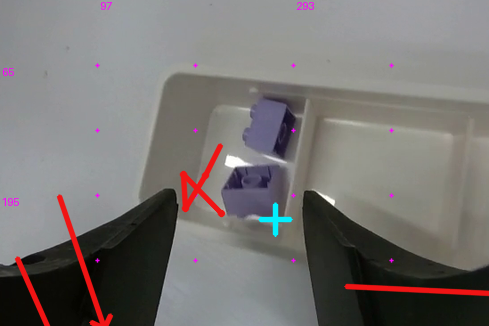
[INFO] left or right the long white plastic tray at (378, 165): right
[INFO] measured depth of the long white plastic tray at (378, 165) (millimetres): 218
